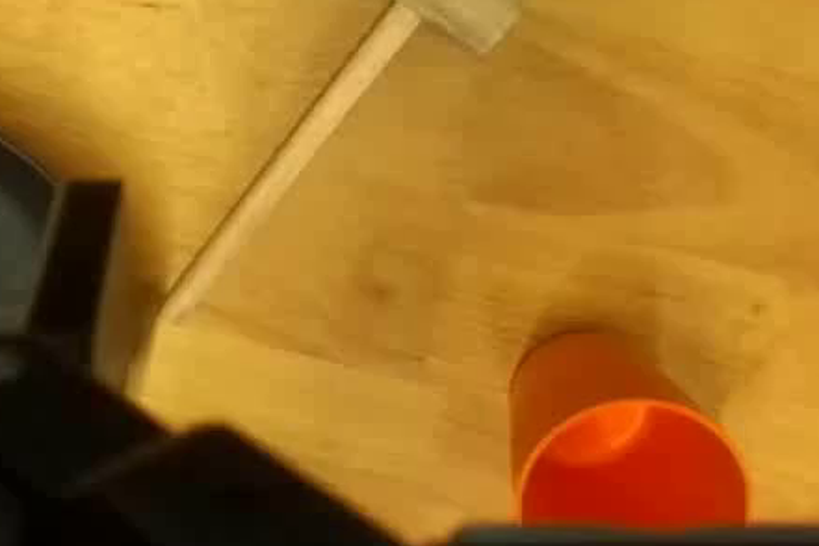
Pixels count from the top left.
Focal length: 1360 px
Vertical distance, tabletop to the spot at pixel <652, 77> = 0.0 cm
